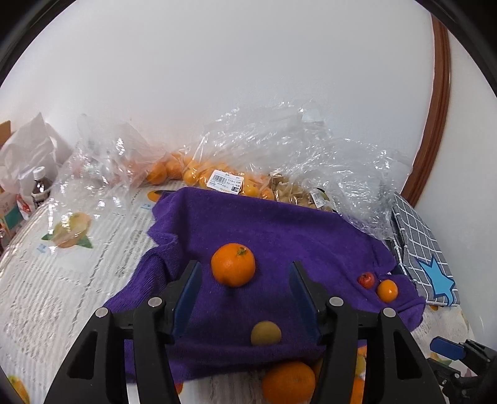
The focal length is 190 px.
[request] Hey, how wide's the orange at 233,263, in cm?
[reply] I'd say 4.1 cm.
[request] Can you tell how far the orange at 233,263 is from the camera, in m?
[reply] Close to 0.166 m.
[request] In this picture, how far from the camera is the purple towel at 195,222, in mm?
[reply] 238 mm from the camera.
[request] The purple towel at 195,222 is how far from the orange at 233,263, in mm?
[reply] 96 mm or so.
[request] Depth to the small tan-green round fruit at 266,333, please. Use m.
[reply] Roughly 0.126 m from the viewpoint.
